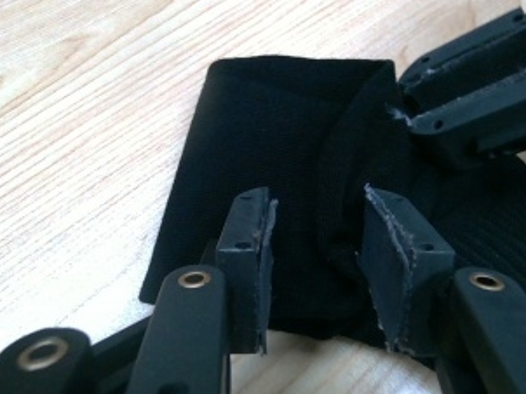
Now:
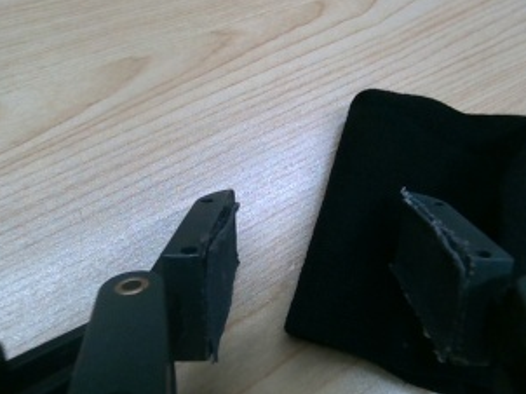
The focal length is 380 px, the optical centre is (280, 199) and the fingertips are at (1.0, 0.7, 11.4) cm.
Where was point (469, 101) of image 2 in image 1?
[326, 50]
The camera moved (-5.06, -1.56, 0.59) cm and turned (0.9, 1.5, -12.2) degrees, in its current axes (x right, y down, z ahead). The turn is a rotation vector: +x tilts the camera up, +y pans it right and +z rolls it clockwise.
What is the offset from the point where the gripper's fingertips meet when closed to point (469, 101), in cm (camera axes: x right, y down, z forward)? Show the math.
In image 1: (326, 50)
Lens distortion: small
Corrected for the turn = (326, 50) rotated by (-0.9, -1.5, 12.2) degrees = (345, 69)
Shift in x = 345 - 469 = -124 px
Pixels from centre = 345 - 280 = 65 px
Depth = (focal length × move right - pixels from centre × move ahead) / shift = (380 × (-5.06) - 65 × 0.59) / (-124) = (-1922.8 - 38.35) / (-124) = -1961.15 / (-124) = 15.8 cm
Right of the camera = (x - centre x) × depth / focal length = (469 - 280) × 15.8 / 380 = 7.9 cm
Down from the camera = (y - centre y) × depth / focal length = (101 - 199) × 15.8 / 380 = -4.1 cm
From the fingertips = (right, down, depth) - fingertips = (7.9, -4.1, 15.8) - (1.0, 0.7, 11.4) = (6.9, -4.8, 4.4) cm
Between the fingers? no
